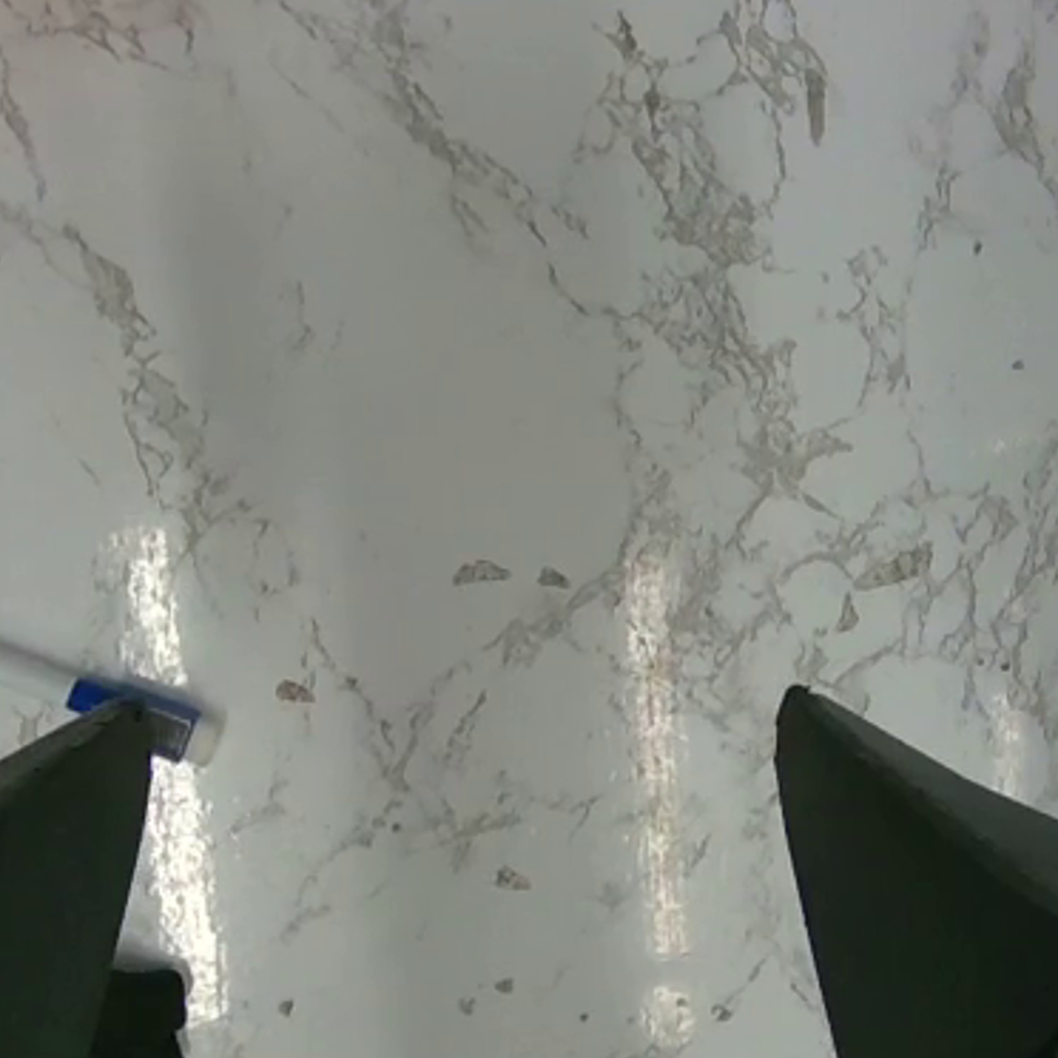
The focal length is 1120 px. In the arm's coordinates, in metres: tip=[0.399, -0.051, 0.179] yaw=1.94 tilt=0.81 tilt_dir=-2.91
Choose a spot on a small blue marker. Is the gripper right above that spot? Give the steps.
Small blue marker: pixel (186, 732)
Going straight down, the gripper lands at: (383, 598)
Error right in the picture ~ -0.054 m
Error up in the picture ~ -0.035 m
Picture right, in the arm's axes = (cos(yaw), sin(yaw)) = (cos(1.94), sin(1.94)) = (-0.361, 0.933)
Picture up, in the arm's axes = (-sin(yaw), cos(yaw)) = (-0.933, -0.361)
Move = error right * picture right + error up * picture up = -0.054 * (-0.361, 0.933) + (-0.035) * (-0.933, -0.361) = (0.052, -0.038) m
Target = tip + move = (0.399, -0.051) + (0.052, -0.038) = (0.451, -0.089) m
Distance to move = sqrt(0.052**2 + (-0.038)**2) = 0.064 m
Lined up (within 0.02 m)? 0.064 >= 0.02, so no
